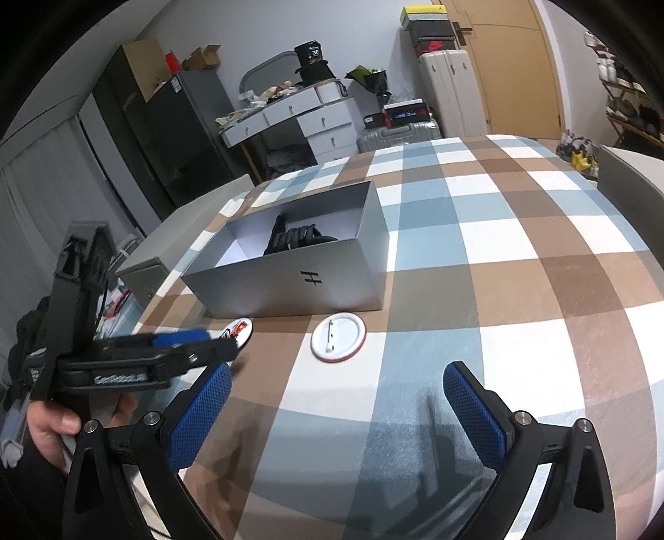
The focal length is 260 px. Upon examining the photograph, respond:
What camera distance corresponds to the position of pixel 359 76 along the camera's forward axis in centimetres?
125.7

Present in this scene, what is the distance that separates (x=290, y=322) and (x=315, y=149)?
1.65 m

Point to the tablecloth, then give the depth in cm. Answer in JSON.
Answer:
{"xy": [477, 249], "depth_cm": 19.4}

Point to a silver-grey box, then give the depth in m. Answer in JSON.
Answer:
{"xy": [291, 287], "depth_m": 0.188}

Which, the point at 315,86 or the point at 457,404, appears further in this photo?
the point at 315,86

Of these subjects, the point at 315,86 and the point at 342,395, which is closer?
the point at 342,395

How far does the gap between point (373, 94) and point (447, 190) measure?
1.76m

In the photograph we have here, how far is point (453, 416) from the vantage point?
0.11 meters

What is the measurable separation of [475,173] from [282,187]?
15.78 inches

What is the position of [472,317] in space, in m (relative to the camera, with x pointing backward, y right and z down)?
(-0.152, 0.088, 0.019)

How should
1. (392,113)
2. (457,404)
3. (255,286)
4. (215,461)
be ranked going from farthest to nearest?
(392,113)
(255,286)
(215,461)
(457,404)

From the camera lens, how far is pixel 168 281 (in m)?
0.39

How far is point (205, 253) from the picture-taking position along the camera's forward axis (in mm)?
245

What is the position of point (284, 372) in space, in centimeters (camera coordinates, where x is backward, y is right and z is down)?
(-17.4, -3.9, 6.0)

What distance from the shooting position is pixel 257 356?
195 millimetres

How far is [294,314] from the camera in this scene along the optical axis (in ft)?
0.70

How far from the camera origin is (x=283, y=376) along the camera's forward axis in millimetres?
172

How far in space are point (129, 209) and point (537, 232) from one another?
3.53m

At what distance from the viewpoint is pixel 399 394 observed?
0.14 metres
